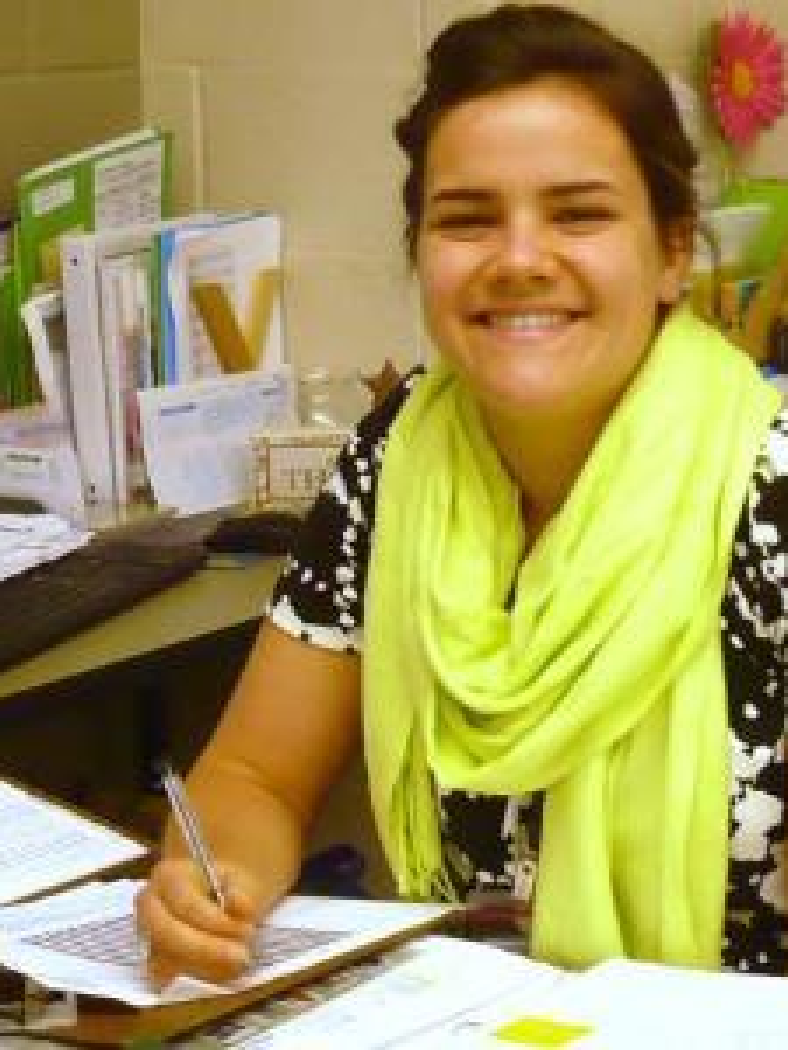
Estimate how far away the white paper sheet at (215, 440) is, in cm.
327.7
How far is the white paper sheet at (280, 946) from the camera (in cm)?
184.3
